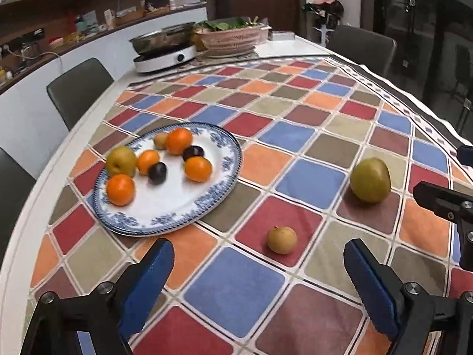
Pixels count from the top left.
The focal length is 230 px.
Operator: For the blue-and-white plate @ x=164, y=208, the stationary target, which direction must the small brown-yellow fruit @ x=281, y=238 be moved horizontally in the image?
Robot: left
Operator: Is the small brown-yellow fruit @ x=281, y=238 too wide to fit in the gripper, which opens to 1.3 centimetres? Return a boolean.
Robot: True
